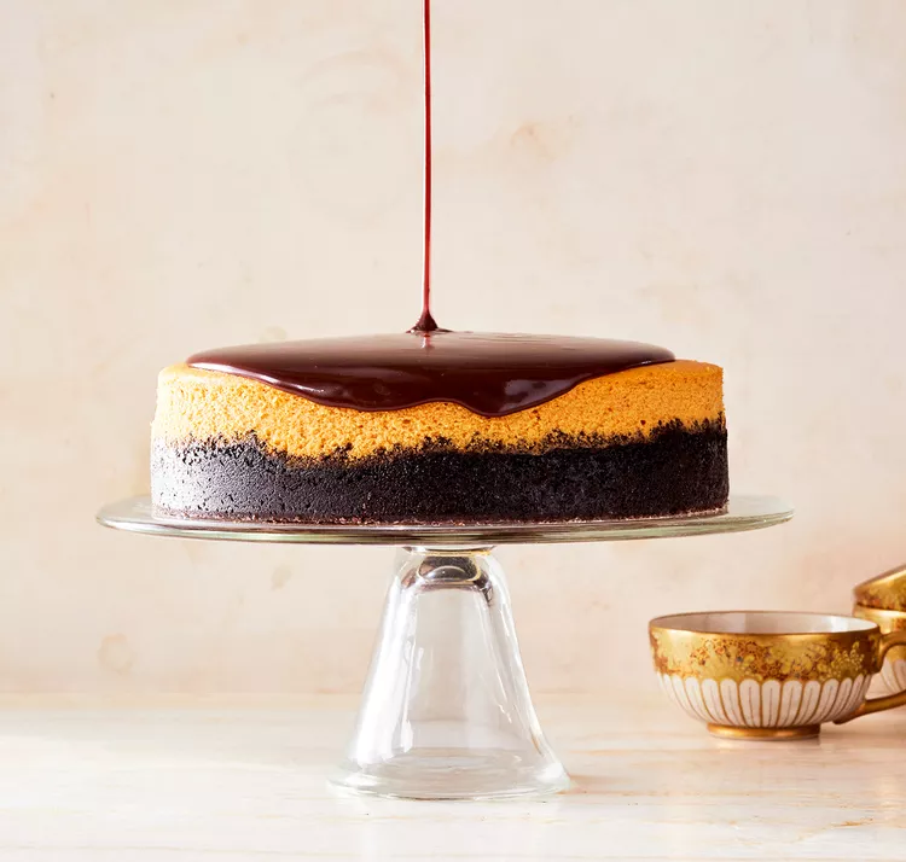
Estimate the true distance between the glass cake stand at (446, 645) and the chocolate cake layer at (451, 479).
[A] 0.243 metres
[B] 0.134 metres
Answer:
B
Okay, and how long is the chocolate cake layer at (451, 479)?
[A] 0.230 metres
[B] 0.470 metres
Answer:
A
Give me the longest visible dimension of the glass cake stand.
[A] 0.306 metres
[B] 0.566 metres
Answer:
A
Using depth, how far is the cake at (441, 432) from the chocolate ganache topping at (431, 370)?
[A] 0.025 metres
[B] 0.004 metres
[C] 0.014 metres
[D] 0.007 metres
Answer:
A
How long is it, the chocolate ganache topping at (431, 370)?
[A] 0.192 metres
[B] 0.319 metres
Answer:
A
